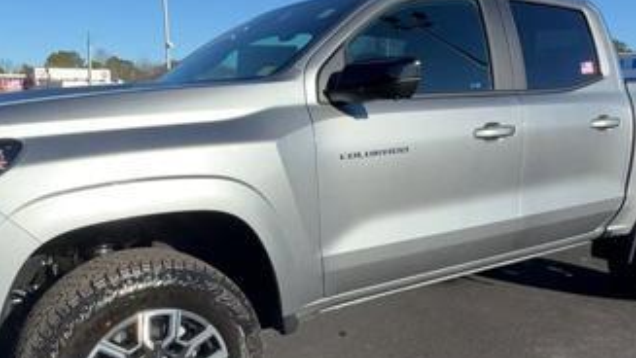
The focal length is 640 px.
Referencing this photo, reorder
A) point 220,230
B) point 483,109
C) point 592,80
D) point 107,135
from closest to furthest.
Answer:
point 107,135
point 220,230
point 483,109
point 592,80

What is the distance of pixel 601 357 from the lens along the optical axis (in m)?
3.51

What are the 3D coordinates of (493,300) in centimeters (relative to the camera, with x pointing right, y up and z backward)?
(120, -84, -443)

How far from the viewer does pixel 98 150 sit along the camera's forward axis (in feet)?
6.85

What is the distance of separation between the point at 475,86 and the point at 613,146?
3.74ft

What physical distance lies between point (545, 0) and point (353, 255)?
6.74ft

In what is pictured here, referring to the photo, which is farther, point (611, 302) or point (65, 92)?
point (611, 302)

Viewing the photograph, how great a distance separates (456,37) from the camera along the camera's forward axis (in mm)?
3310

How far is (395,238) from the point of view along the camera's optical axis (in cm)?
289

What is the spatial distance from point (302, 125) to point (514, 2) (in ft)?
5.61

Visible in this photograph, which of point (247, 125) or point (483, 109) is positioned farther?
point (483, 109)

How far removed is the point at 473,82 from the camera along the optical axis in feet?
10.7

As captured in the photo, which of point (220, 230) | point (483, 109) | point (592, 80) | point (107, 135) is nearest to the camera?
point (107, 135)

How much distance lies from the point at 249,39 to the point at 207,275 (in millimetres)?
1525

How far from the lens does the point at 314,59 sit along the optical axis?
270 centimetres

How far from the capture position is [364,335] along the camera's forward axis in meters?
3.80

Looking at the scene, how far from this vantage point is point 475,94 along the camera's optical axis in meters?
3.22

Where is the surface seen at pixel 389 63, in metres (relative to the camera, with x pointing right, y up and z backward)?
(0.26, 0.43, -2.47)

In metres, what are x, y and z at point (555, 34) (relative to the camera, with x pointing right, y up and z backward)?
(1.36, 0.82, -3.87)

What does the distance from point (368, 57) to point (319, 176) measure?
697 millimetres

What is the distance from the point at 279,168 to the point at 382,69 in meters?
0.53

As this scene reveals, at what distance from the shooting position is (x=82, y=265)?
2.20m

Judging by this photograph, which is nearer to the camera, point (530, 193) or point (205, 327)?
point (205, 327)
